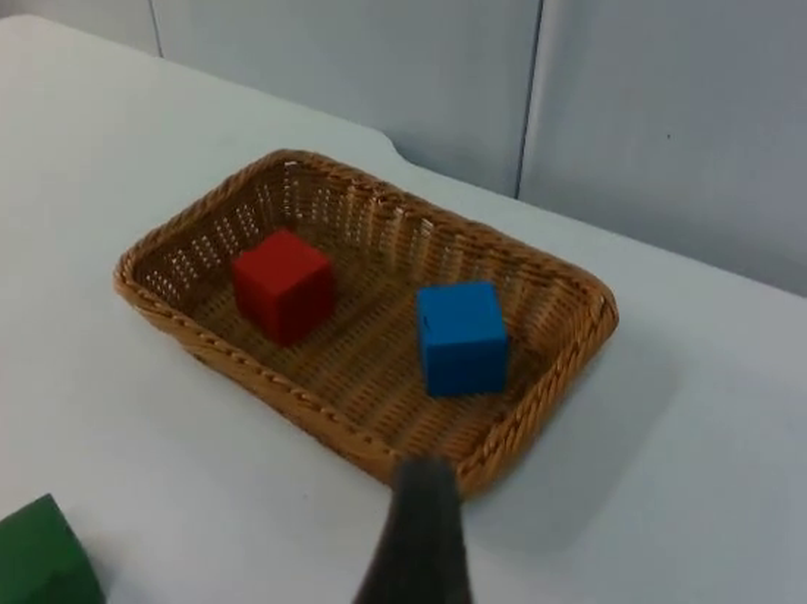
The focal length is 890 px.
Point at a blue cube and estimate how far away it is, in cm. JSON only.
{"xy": [462, 332], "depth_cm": 54.4}
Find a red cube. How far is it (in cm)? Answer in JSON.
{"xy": [283, 280], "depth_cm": 58.6}
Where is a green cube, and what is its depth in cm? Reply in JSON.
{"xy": [30, 556], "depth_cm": 46.4}
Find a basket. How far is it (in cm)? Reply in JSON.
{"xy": [348, 384], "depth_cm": 58.7}
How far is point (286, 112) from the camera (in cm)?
84.3
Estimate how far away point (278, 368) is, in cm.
59.9
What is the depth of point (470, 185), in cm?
75.0
